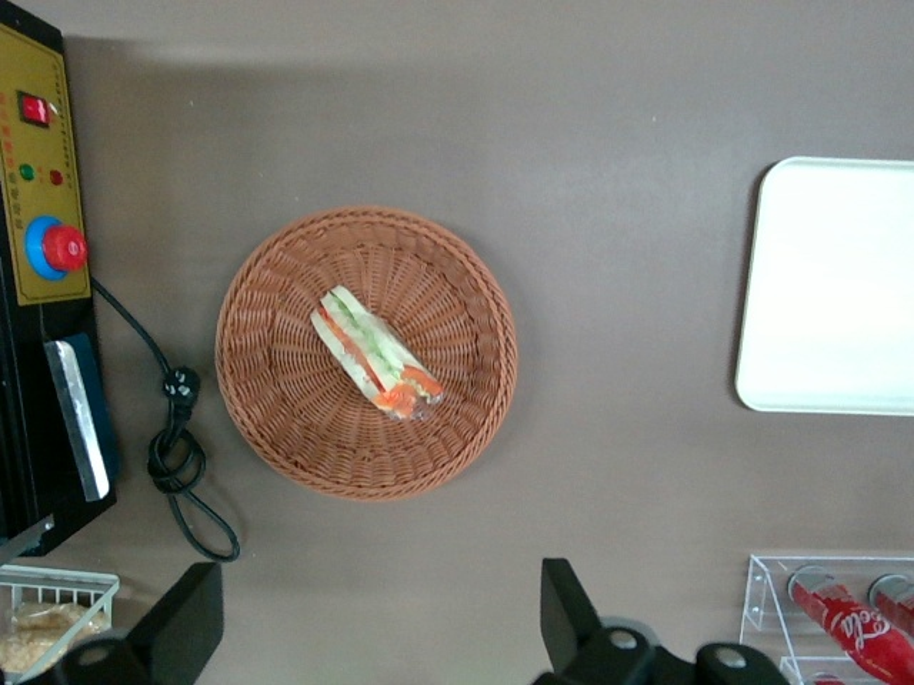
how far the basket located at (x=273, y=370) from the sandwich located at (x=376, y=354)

roughly 5 inches

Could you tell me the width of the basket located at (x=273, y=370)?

roughly 12 inches

